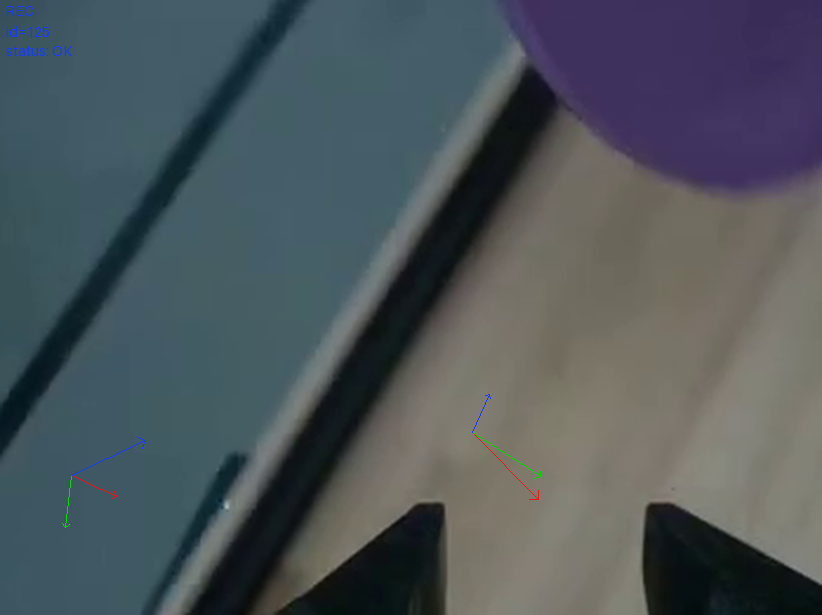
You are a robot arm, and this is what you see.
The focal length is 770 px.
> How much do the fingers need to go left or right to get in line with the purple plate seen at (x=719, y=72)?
0.062 metres right
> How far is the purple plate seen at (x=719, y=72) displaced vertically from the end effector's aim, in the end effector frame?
0.075 metres up
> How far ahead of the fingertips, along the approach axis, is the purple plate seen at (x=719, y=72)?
approx. 0.163 metres
